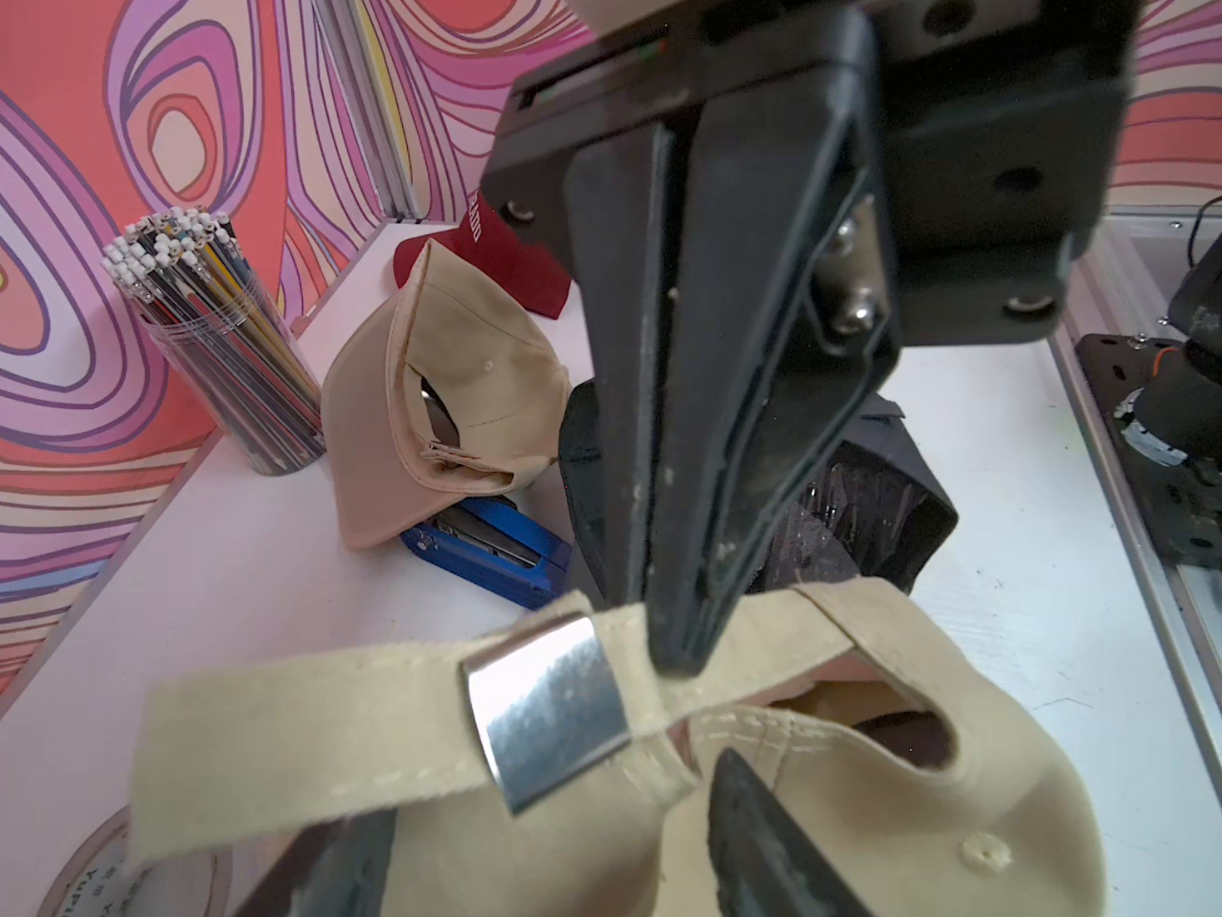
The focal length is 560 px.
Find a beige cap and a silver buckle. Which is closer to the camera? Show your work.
Beige cap: at (449, 332), depth ≈ 45.3 cm
Silver buckle: at (543, 690), depth ≈ 7.5 cm
Depths: 7.5 < 45.3
Answer: silver buckle
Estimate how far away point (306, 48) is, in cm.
62.2
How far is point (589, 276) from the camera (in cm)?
9.3
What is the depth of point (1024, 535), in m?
0.366
